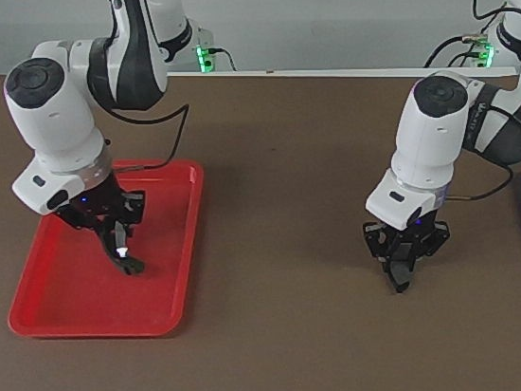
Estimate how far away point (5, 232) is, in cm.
100.5
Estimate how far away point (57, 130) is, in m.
0.705
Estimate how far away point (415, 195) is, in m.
0.796
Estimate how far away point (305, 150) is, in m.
1.127
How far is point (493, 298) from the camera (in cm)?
95.5
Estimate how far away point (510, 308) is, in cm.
94.5
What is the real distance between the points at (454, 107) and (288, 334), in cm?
44.2
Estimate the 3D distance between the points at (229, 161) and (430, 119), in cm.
50.8
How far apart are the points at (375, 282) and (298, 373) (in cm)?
19.4
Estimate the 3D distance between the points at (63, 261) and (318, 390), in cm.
48.1
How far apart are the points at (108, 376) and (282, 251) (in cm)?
32.7
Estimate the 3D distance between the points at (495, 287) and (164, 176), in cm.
62.3
